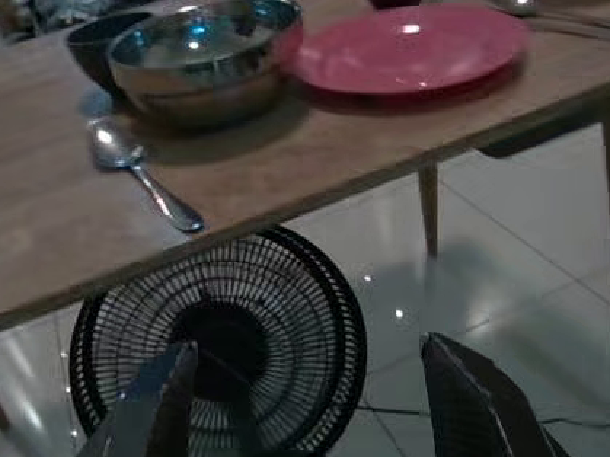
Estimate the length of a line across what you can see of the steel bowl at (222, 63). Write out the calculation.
Actual size: about 14.9 cm
Opposite edges: (116, 79), (294, 54)
Apparent size = sqrt((294 - 116)^2 + (79 - 54)^2) = 180 px
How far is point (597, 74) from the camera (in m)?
0.43
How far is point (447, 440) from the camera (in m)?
0.09
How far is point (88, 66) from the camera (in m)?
0.57
